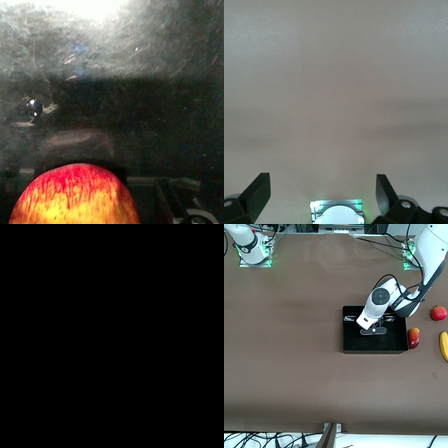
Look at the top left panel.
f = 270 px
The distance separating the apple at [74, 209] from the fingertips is 0.052 metres.
